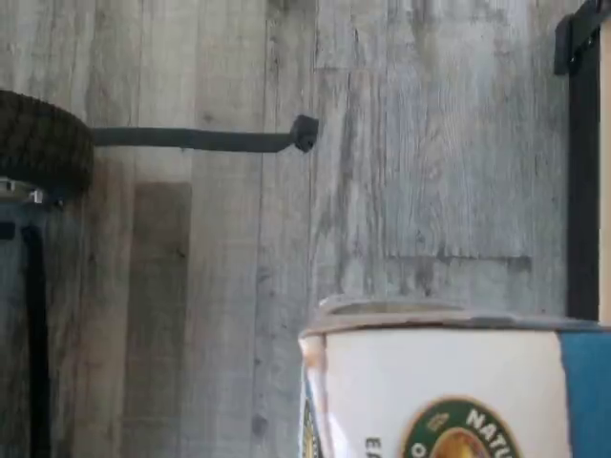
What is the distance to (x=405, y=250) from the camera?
525 mm

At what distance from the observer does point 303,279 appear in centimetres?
52.8

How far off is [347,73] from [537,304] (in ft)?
0.898

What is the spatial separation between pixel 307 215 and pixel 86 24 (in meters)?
0.290

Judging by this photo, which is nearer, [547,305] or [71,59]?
[547,305]

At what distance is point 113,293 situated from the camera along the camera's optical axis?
1.772 ft

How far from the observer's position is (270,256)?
532 millimetres

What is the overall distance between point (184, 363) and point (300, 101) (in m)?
0.266

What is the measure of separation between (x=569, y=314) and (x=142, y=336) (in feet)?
1.255

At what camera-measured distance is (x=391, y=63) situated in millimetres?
544

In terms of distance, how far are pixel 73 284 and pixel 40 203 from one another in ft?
0.279

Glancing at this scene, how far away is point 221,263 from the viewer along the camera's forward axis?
53.5 cm

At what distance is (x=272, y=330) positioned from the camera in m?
0.525

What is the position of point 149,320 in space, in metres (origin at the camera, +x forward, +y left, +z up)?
(0.534, 0.152, -0.075)

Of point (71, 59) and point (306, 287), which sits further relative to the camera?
point (71, 59)

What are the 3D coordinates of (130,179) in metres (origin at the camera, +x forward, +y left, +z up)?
(0.550, 0.175, 0.057)

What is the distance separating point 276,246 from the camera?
1.749 ft

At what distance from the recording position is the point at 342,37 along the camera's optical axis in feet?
1.805

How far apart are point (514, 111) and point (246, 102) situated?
0.818 ft

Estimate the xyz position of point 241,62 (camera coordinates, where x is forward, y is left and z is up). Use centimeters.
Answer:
(55.5, 7.0, 17.0)

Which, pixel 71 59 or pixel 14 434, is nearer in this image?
pixel 14 434
